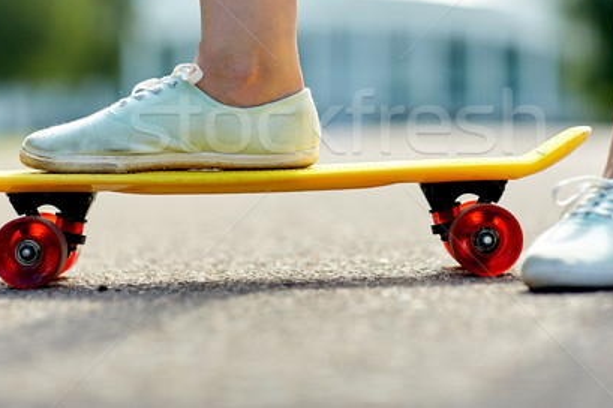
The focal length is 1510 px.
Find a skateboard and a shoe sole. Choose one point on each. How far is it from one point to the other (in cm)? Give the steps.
Skateboard: at (436, 180), depth ≈ 131.7 cm
Shoe sole: at (167, 161), depth ≈ 131.7 cm
Gap in the image plane ≈ 23.6 cm
Depth gap = 131.7 - 131.7 = 0.0 cm
Distance = √(gap in the image plane² + depth gap²) = √(23.6² + 0.0²) = 23.6 cm
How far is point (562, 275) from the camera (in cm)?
115.7
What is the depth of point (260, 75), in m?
1.346
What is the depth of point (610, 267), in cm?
116.3
